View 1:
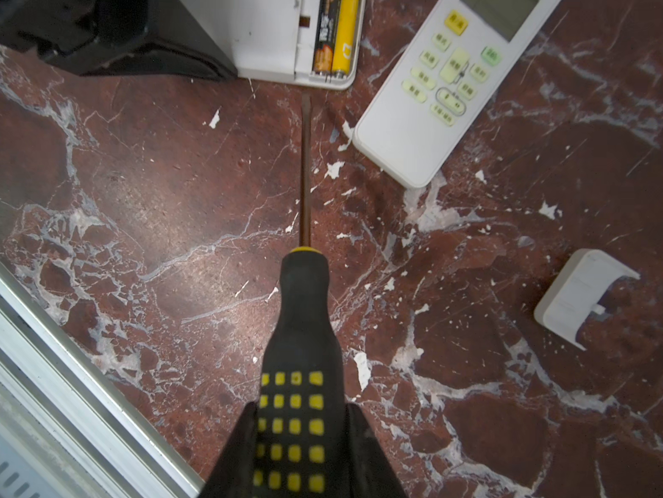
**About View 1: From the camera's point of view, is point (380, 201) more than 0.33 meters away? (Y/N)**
N

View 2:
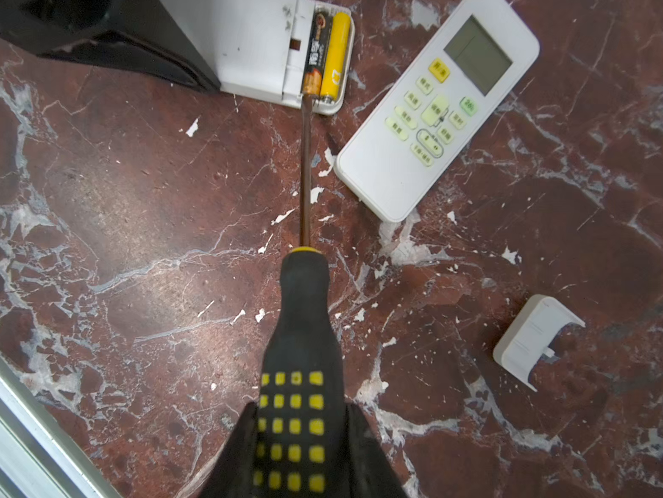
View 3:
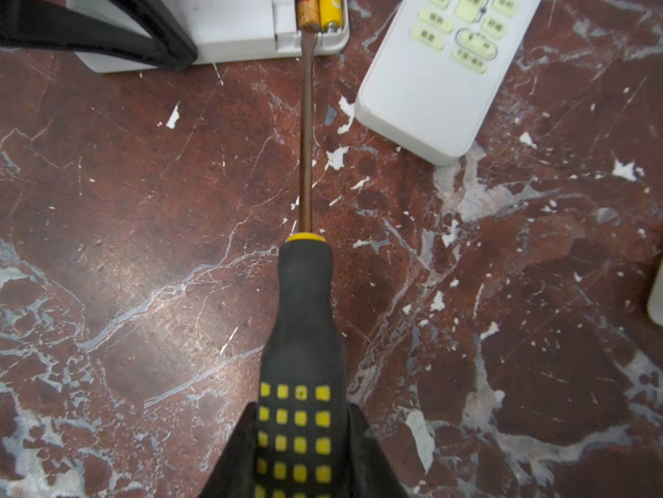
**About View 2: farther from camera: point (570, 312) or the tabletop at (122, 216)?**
Point (570, 312) is more distant.

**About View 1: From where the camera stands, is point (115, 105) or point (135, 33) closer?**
That would be point (135, 33).

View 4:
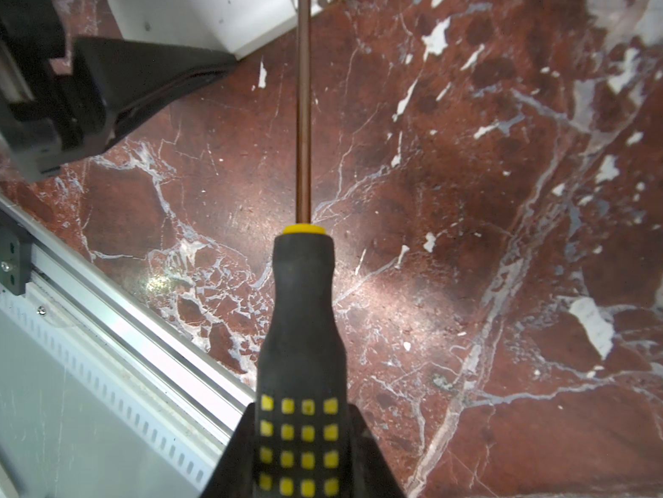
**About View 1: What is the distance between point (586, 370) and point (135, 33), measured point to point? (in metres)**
roughly 0.320 meters

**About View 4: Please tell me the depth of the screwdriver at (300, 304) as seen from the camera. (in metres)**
About 0.077 meters.

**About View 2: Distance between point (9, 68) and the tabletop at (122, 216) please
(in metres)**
Straight line: 0.100 meters.

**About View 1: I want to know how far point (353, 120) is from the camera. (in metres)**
Depth: 0.188 meters.

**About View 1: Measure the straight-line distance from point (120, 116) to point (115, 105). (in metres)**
Around 0.007 meters, point to point.

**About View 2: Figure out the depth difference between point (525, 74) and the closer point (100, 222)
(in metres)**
About 0.042 meters further away.

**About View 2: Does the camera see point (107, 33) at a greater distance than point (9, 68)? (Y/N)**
N

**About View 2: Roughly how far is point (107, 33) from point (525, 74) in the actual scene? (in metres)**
Roughly 0.235 meters.

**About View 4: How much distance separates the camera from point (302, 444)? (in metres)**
Roughly 0.065 meters.

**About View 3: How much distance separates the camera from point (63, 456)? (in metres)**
Maybe 0.123 meters.

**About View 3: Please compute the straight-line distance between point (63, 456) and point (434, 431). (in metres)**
About 0.180 meters, straight-line.

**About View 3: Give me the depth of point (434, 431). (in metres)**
Point (434, 431) sits about 0.144 meters away.

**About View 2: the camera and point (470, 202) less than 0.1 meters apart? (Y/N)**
N

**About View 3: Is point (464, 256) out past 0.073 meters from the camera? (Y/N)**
Y

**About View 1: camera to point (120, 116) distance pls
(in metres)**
The camera is 0.174 meters from point (120, 116).

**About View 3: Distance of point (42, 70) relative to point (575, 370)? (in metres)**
I get 0.297 meters.

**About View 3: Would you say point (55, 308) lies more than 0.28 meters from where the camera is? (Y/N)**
N

